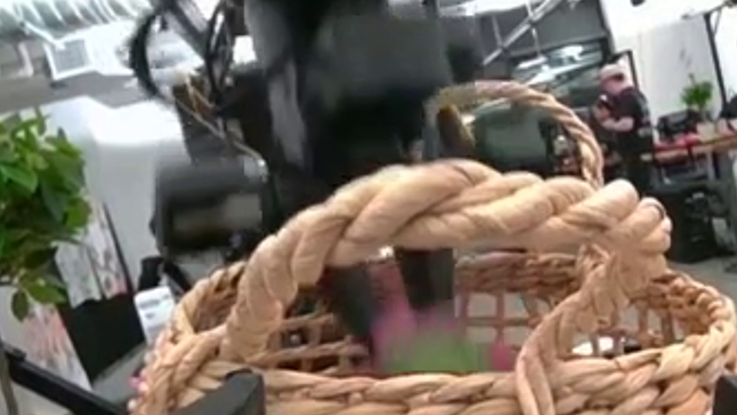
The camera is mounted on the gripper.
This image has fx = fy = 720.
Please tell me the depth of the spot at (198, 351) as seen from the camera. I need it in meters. about 0.240 meters
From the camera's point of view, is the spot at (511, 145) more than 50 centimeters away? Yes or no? no
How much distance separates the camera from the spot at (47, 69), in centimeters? about 513.1 centimeters
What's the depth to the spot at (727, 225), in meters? about 4.924 meters
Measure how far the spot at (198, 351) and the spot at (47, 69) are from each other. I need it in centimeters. about 540.2 centimeters
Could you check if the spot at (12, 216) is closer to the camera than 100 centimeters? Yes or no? yes
